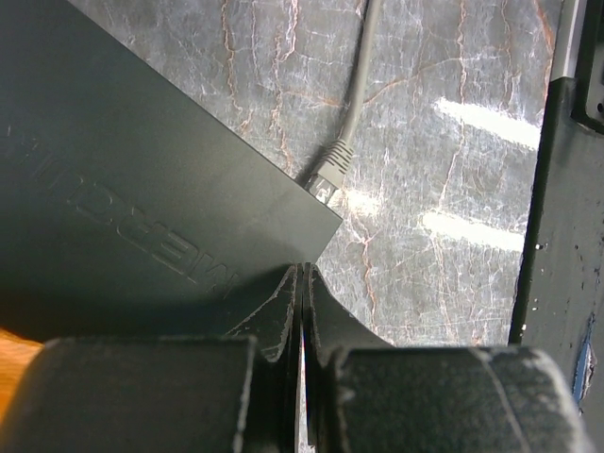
Which is closer: the slab seen at (x=142, y=179), the point at (x=524, y=214)? Answer in a sentence.
Pretty sure it's the slab seen at (x=142, y=179).
I'd like to know which is nearer the camera: the point at (x=381, y=328) or the grey plug seen at (x=327, y=176). Tell me briefly.
The grey plug seen at (x=327, y=176).
What's farther from the viewpoint: the point at (x=201, y=19) or the point at (x=519, y=281)? Tell me briefly.
The point at (x=519, y=281).
how far behind the point at (x=8, y=222), depth-wise, is the point at (x=275, y=62)? No need to be exact. Answer in a sentence.
The point at (x=275, y=62) sits 0.06 m further back.
Along the viewing direction, how far away is the point at (x=280, y=253)? No need to be exact. Tell me briefly.
Roughly 0.15 m from the viewpoint.
Distance between the grey plug seen at (x=327, y=176) and the slab seen at (x=142, y=179) please
No need to be exact. Answer in a sentence.
I get 0.08 m.
What's the straight distance from the point at (x=519, y=281) over to the point at (x=381, y=328)? No need to be exact. Tell me briefly.
Estimated: 0.11 m.
